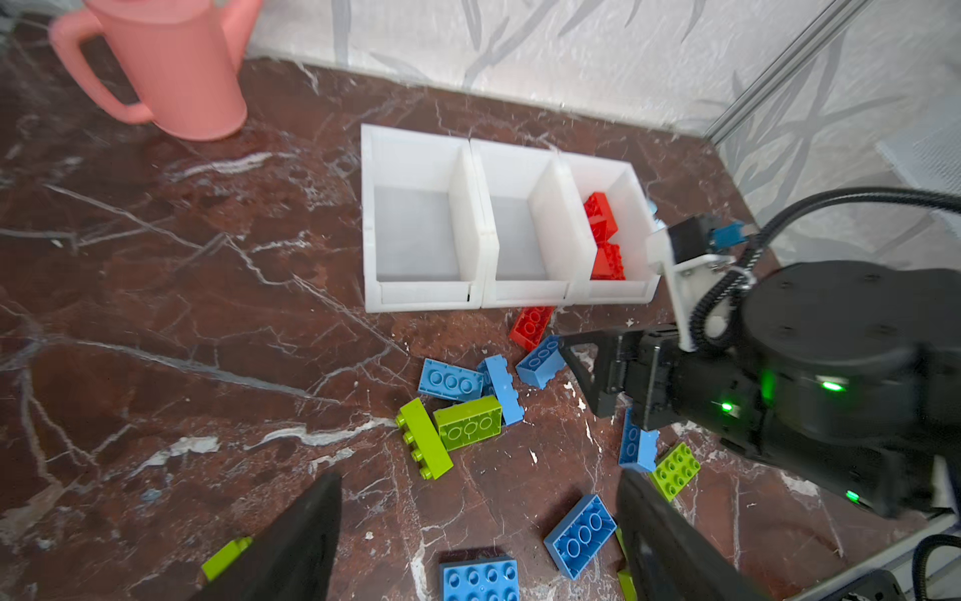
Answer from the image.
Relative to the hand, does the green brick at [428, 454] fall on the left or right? left
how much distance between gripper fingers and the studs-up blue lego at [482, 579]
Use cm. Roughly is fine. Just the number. 24
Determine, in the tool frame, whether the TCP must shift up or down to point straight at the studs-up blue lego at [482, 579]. down
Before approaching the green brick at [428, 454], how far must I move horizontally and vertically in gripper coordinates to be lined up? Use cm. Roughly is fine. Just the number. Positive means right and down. -4, 15
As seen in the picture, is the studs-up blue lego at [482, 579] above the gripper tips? no
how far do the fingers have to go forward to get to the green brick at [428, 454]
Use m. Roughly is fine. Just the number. 0.14
